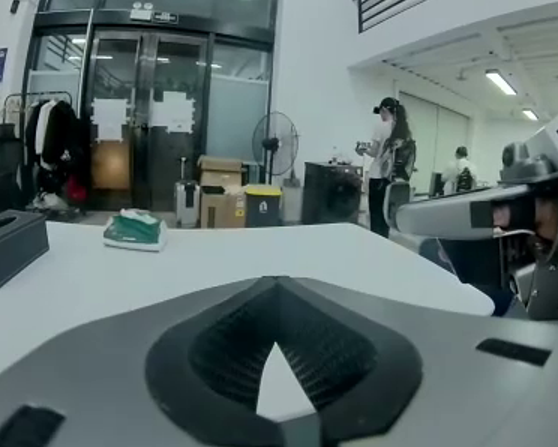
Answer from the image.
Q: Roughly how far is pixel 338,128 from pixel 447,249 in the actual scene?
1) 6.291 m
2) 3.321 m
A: 2) 3.321 m
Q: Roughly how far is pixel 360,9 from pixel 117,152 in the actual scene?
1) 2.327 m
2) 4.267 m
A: 2) 4.267 m
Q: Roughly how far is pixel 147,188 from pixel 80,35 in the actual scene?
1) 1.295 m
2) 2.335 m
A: 2) 2.335 m
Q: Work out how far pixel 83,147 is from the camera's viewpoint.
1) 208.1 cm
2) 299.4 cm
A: 1) 208.1 cm
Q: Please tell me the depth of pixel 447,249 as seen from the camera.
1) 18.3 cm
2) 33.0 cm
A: 1) 18.3 cm
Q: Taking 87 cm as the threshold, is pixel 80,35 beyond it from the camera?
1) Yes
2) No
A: 1) Yes
